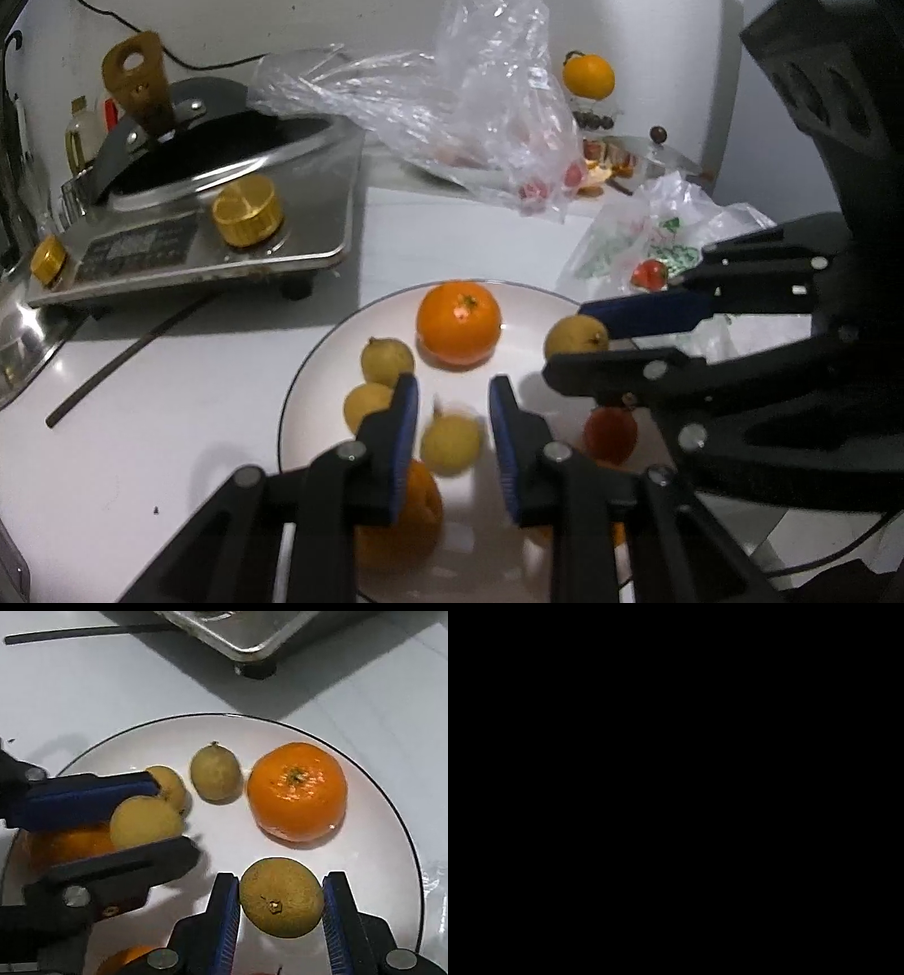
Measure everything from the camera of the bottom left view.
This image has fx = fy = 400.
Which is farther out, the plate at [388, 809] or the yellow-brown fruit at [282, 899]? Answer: plate
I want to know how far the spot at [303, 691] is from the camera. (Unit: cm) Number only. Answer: 26.1
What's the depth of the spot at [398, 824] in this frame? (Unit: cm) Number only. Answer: 15.8
